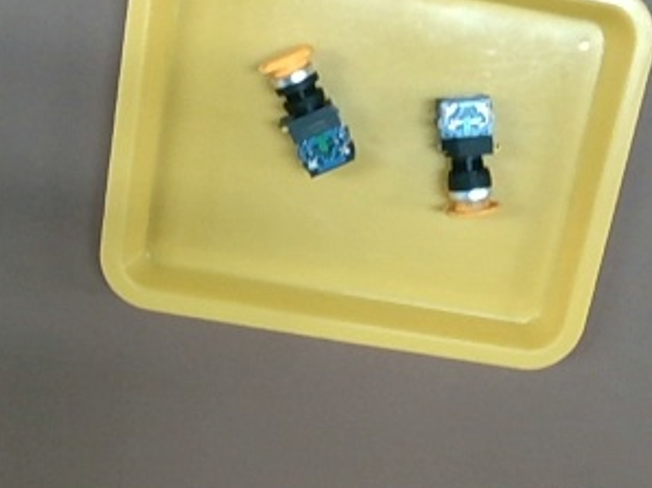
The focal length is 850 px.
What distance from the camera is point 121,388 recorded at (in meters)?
0.629

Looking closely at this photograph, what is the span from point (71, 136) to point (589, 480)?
0.453m

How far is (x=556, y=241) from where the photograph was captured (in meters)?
0.588

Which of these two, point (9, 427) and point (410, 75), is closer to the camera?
point (410, 75)

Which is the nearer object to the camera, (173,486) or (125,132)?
(125,132)

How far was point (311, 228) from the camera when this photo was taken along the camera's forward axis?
59.2 cm

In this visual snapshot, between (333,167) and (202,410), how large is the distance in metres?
0.213

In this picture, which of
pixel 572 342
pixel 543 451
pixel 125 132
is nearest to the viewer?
pixel 125 132

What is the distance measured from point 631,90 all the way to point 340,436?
0.321m

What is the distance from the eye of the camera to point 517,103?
0.564 meters

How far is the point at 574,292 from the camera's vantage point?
0.573 meters

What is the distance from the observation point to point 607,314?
0.603 meters

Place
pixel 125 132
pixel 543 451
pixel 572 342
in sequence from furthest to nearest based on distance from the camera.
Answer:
1. pixel 543 451
2. pixel 572 342
3. pixel 125 132

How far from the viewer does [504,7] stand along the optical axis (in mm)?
546

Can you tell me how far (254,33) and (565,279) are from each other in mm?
268

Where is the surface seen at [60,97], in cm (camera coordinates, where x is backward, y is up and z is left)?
(-57.1, 9.9, 17.8)

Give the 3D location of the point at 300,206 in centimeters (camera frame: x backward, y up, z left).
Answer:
(-58.8, 2.6, 1.7)

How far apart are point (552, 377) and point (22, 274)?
0.387 metres

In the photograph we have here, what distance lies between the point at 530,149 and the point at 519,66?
0.057m

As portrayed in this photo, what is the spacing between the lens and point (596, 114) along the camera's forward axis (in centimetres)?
55.8

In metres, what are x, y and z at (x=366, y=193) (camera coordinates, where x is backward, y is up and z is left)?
(-0.584, 0.035, -0.028)

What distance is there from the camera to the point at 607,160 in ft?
1.797

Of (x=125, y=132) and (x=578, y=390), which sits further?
(x=578, y=390)
